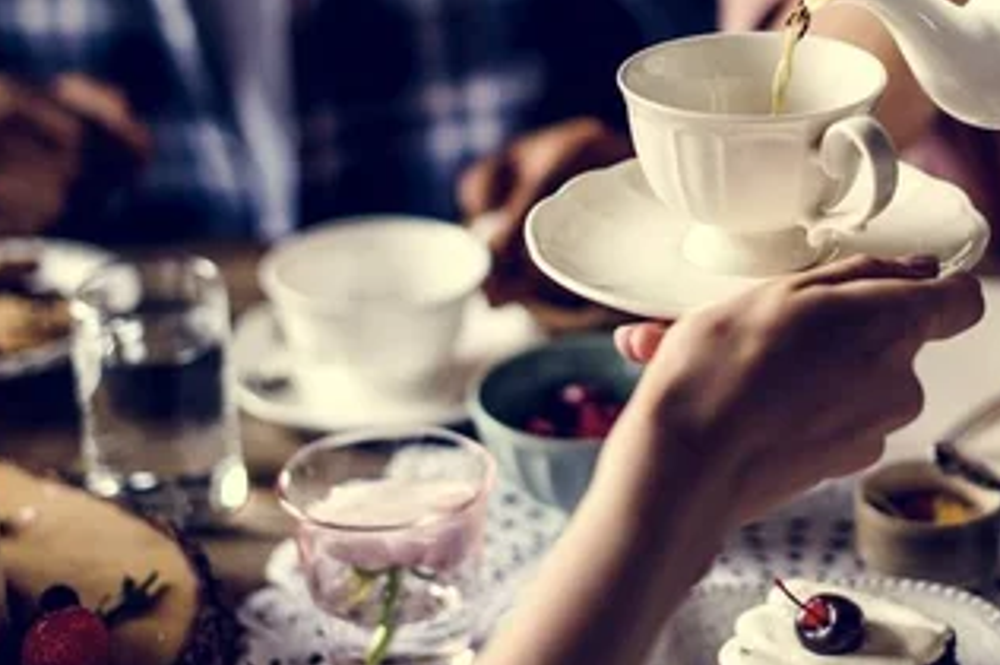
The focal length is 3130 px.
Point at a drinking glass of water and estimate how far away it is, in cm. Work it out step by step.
Position in the image: (159, 391)
Opposite edges: (137, 261), (181, 524)
Apparent size = sqrt((181 - 137)**2 + (524 - 261)**2) = 267 px
Actual size ~ 10.9 cm
Distance from the camera = focal length * actual size / apparent size = 3130 * 10.9 / 267 = 127.8 cm
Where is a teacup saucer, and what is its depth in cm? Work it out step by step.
Position in the image: (669, 286)
Opposite edges: (530, 248), (988, 226)
Apparent size = sqrt((988 - 530)**2 + (248 - 226)**2) = 459 px
Actual size ~ 15.2 cm
Distance from the camera = focal length * actual size / apparent size = 3130 * 15.2 / 459 = 103.7 cm
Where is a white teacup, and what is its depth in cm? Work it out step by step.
Position in the image: (761, 150)
Opposite edges: (621, 90), (890, 201)
Apparent size = sqrt((890 - 621)**2 + (201 - 90)**2) = 291 px
Actual size ~ 9.4 cm
Distance from the camera = focal length * actual size / apparent size = 3130 * 9.4 / 291 = 101.1 cm
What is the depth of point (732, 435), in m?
0.955
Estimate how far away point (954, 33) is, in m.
0.983
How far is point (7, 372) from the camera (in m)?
1.341
